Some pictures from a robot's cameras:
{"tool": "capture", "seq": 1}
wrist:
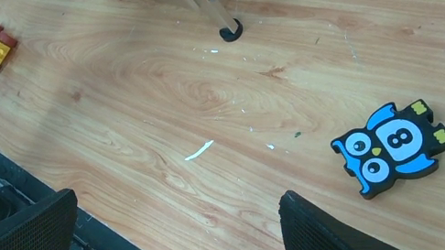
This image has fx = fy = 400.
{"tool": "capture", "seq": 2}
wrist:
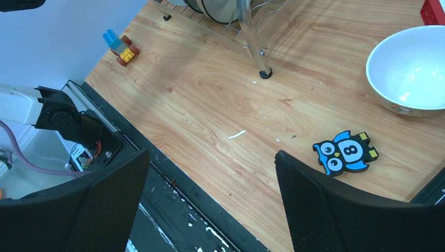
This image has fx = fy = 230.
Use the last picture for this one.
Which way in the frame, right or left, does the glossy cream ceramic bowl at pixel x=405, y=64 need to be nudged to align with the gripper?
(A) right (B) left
B

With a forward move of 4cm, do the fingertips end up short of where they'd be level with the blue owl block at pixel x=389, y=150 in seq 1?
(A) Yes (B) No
A

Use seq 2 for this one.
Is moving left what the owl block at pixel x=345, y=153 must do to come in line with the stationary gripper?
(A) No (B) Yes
B

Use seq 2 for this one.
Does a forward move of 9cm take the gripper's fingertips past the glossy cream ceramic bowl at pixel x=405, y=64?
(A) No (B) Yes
A

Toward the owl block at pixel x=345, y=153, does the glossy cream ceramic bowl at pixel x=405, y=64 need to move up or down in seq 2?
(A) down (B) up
A

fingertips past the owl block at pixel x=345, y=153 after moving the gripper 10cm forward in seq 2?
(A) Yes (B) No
A

